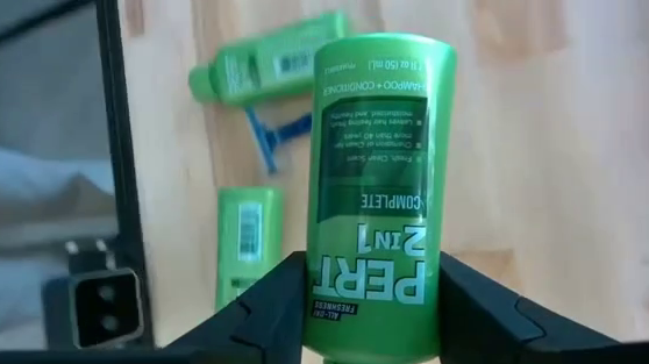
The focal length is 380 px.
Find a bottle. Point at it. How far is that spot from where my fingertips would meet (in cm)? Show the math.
Where the fingertips would meet: pixel (374, 274), depth ≈ 10.9 cm
Bottle: pixel (383, 71), depth ≈ 8.7 cm
Ahead = object depth − fingertip depth = 8.7 − 10.9 = -2.2 cm
Right of the fingertips ≈ 0.0 cm
Down from the fingertips ≈ -5.0 cm
Total distance = √(ahead² + right² + down²) = √((-2.2)² + 0.0² + (-5.0)²) = 5.5 cm
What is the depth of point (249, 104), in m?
0.221
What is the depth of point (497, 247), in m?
0.190
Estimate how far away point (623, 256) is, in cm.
17.2
